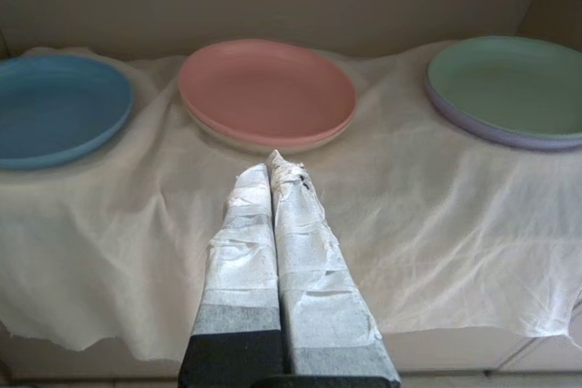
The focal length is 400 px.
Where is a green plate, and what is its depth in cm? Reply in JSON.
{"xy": [525, 86], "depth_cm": 47.6}
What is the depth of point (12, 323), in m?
0.475
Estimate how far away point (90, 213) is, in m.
0.368
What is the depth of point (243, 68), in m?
0.485
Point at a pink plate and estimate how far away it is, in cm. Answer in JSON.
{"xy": [268, 90], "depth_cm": 46.3}
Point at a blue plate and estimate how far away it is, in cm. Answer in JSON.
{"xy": [30, 108], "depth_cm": 43.8}
